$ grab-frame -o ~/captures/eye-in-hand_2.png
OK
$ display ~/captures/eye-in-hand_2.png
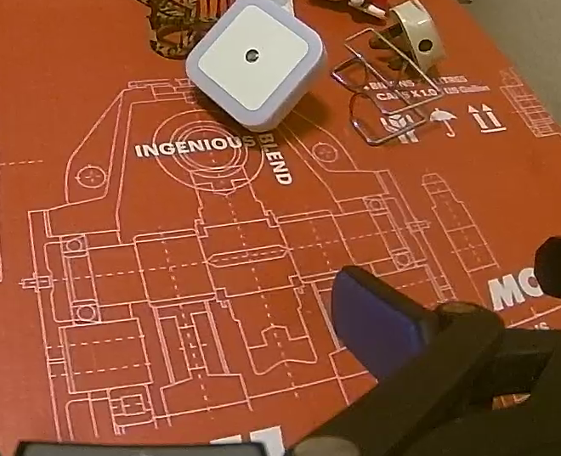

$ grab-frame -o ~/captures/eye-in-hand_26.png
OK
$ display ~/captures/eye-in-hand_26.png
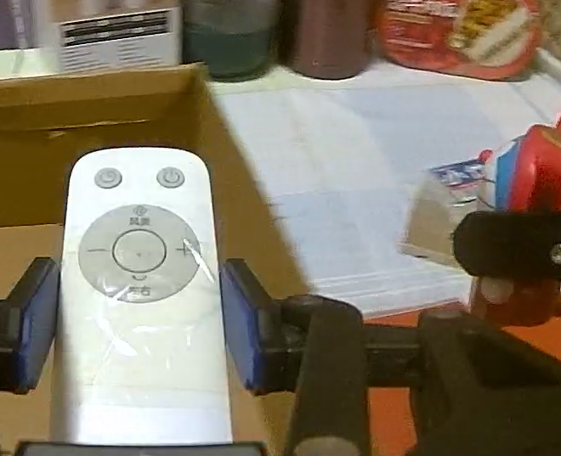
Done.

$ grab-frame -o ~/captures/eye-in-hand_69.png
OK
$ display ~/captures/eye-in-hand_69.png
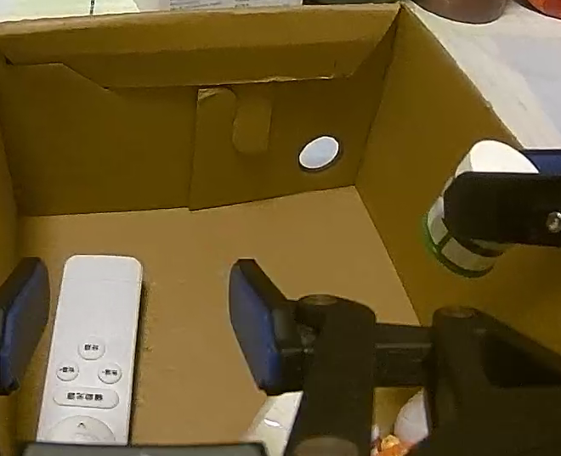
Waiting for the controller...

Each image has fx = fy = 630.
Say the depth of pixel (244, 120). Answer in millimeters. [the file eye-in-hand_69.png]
Roughly 323 millimeters from the viewpoint.
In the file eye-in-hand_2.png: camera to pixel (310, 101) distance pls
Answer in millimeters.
Its depth is about 386 millimeters.
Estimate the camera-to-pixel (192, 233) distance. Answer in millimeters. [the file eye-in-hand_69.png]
It's 353 millimeters away.
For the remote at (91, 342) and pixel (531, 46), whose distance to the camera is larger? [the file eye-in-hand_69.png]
That would be pixel (531, 46).
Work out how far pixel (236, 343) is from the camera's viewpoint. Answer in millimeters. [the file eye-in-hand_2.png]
Looks like 277 millimeters.
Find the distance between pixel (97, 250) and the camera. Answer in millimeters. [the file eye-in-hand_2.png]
It's about 286 millimeters away.
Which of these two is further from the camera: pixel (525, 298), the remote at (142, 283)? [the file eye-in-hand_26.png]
It would be pixel (525, 298).
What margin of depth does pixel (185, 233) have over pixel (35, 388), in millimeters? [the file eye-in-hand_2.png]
Roughly 65 millimeters.
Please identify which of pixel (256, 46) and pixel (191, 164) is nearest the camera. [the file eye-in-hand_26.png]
The closer one is pixel (191, 164).
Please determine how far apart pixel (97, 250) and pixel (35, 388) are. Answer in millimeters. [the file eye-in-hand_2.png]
75 millimeters or so.
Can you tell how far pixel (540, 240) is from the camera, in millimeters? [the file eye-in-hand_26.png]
It's 166 millimeters away.
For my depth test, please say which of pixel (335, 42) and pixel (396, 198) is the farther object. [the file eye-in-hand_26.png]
Pixel (335, 42), it's more distant.
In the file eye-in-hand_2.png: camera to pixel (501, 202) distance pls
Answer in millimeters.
Looks like 372 millimeters.
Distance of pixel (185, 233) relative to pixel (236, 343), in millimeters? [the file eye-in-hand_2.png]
Somewhere around 62 millimeters.
